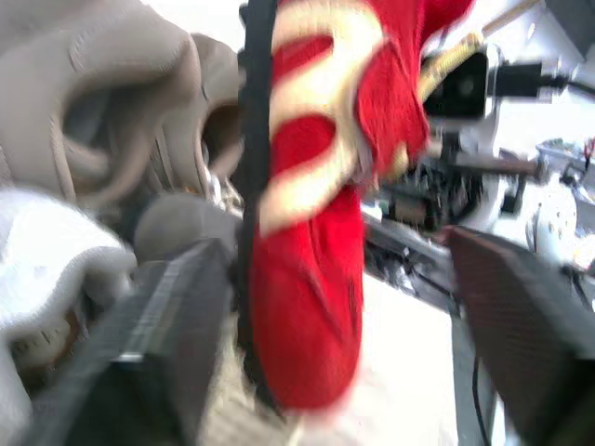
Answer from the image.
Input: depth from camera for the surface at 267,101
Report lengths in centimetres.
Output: about 12.5 centimetres
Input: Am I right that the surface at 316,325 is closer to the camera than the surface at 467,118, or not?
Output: yes
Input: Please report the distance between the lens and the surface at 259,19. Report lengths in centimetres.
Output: about 12.7 centimetres
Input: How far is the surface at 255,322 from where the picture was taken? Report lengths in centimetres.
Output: about 12.1 centimetres
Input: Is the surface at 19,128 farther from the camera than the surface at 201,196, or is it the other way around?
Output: the surface at 201,196
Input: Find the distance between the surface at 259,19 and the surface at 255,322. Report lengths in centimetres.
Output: about 10.3 centimetres
